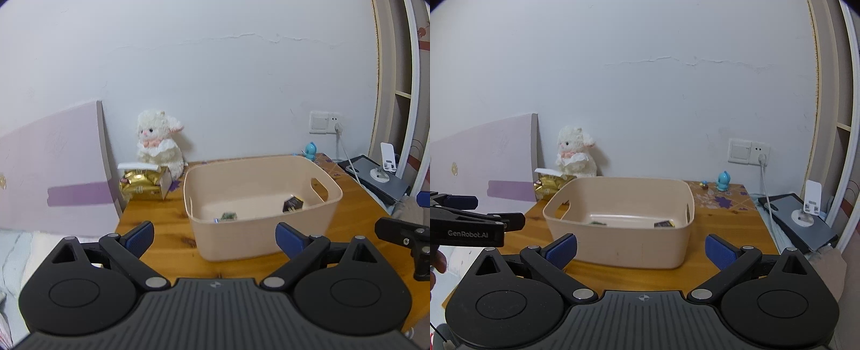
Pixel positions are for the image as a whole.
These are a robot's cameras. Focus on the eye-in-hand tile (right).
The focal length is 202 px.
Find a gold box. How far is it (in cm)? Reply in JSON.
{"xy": [551, 184], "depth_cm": 63.7}
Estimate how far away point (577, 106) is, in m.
0.717
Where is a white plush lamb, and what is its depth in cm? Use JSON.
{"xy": [575, 156], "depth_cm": 68.0}
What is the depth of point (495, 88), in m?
0.713
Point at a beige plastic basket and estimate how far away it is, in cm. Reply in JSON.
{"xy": [618, 250], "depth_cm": 35.0}
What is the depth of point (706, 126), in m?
0.683
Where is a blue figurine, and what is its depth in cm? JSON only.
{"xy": [723, 181], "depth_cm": 68.0}
